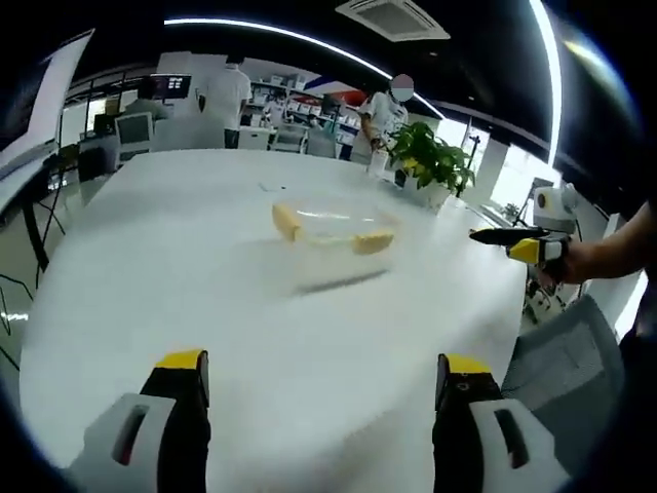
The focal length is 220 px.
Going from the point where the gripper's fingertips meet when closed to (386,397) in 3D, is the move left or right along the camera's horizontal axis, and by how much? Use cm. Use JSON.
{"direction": "right", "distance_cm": 5.6}

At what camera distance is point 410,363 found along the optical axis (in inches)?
7.60

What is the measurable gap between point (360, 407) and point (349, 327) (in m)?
0.088

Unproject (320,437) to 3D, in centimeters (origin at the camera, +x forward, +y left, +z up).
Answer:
(11.8, 0.3, -13.3)

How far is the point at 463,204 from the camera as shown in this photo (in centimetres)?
141.3

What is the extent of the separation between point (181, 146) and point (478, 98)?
579.2 cm

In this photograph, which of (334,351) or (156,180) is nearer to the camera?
(334,351)

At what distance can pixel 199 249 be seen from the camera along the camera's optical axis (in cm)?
25.5

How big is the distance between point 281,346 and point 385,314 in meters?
0.130

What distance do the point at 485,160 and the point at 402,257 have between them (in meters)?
6.117

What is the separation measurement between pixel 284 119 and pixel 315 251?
5643 mm

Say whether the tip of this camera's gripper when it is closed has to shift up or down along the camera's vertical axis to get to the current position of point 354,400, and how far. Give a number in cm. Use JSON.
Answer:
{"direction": "down", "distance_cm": 7.0}

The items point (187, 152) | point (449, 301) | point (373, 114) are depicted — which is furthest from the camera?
point (373, 114)

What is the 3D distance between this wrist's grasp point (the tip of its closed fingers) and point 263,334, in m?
0.084

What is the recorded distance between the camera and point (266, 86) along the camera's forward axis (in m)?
4.470

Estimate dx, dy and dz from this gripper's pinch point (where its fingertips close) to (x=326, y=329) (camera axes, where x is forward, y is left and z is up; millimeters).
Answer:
(85, -4, -24)

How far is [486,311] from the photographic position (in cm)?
30.3

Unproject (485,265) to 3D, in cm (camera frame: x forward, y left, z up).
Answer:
(48.6, -44.4, -3.0)

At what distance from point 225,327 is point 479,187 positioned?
20.470 feet

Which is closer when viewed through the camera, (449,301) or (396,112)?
(449,301)

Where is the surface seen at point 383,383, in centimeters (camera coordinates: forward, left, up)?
(16.9, -5.3, -11.7)

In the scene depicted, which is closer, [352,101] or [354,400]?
[354,400]

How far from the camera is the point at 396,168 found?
967 mm

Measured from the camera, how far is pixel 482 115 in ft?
11.655

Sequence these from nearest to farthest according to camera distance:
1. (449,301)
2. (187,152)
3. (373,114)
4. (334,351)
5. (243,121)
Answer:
1. (334,351)
2. (449,301)
3. (187,152)
4. (373,114)
5. (243,121)

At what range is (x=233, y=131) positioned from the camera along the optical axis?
2.114 m

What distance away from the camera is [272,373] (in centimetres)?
15.5
